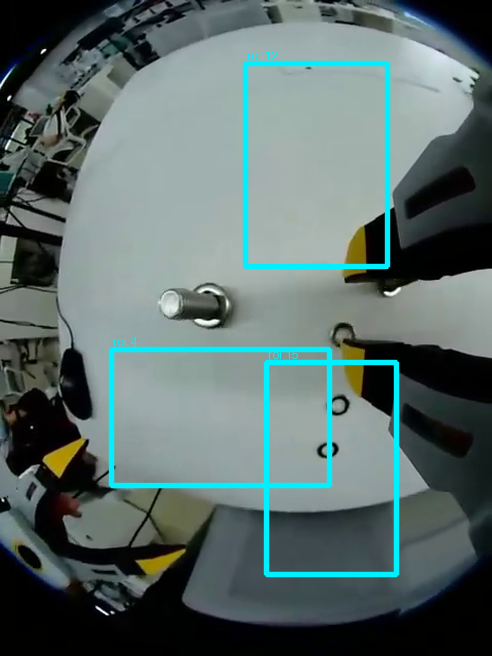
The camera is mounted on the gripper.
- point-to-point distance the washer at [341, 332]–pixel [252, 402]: 9 cm
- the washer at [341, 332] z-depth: 16 cm
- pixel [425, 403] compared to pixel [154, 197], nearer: pixel [425, 403]
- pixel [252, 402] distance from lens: 18 cm
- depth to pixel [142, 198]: 21 cm
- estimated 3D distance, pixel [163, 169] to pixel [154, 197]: 4 cm
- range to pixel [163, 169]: 21 cm
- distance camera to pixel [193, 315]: 14 cm
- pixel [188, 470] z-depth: 20 cm
